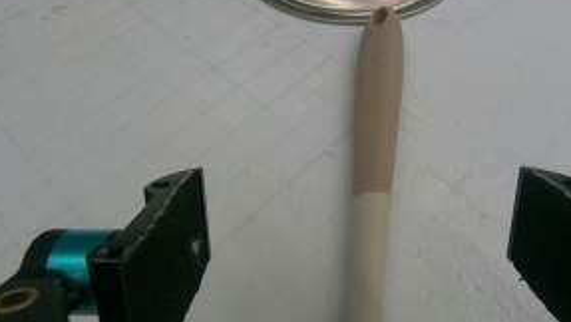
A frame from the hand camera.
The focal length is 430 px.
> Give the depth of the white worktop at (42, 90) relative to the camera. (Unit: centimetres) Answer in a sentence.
Its depth is about 22.7 centimetres.
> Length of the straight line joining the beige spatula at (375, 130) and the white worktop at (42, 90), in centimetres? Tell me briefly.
~16.7 centimetres
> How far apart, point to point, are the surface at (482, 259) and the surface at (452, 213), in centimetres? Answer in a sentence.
My estimate is 2.2 centimetres.
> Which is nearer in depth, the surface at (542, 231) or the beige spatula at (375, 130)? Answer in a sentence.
The surface at (542, 231) is closest.
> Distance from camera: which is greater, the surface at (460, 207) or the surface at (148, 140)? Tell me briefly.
Probably the surface at (148, 140).
